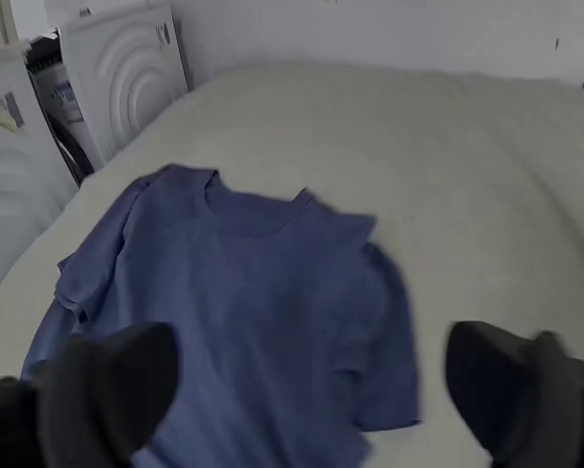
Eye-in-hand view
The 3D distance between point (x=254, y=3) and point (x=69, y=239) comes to 40.0 inches.
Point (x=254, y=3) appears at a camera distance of 33.7 inches.
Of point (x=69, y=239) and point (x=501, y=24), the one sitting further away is point (x=501, y=24).
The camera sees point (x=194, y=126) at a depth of 23.9 inches.
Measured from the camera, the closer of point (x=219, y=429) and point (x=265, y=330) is point (x=219, y=429).
